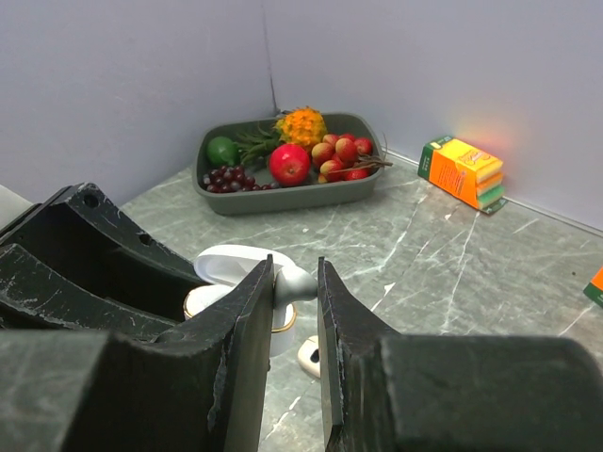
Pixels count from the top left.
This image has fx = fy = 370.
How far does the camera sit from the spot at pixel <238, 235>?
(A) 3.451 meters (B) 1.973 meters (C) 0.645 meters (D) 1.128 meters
(C) 0.645 meters
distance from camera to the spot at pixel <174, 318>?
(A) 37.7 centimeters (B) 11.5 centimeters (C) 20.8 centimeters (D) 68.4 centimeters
(C) 20.8 centimeters
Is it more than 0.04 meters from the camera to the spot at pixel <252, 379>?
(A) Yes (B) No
(A) Yes
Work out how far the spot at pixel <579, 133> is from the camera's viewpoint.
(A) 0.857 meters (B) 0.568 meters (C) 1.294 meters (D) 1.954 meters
(B) 0.568 meters
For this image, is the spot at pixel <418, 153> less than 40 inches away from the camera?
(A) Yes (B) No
(A) Yes
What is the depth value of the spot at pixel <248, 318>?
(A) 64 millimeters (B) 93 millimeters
(B) 93 millimeters
